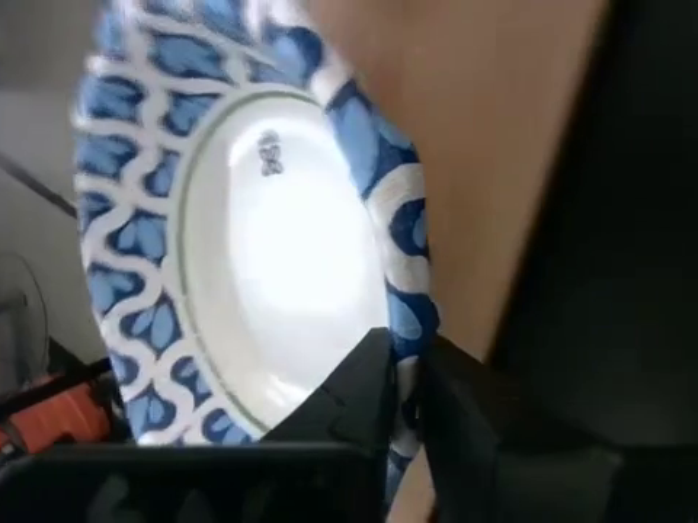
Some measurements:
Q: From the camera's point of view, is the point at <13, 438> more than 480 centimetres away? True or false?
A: False.
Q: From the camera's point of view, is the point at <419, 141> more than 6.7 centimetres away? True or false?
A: True.
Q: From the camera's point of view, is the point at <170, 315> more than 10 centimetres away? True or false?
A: True.
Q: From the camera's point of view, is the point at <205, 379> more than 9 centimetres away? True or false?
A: True.
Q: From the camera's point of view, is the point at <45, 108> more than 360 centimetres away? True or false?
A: False.
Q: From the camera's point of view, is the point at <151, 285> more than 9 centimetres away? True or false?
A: True.
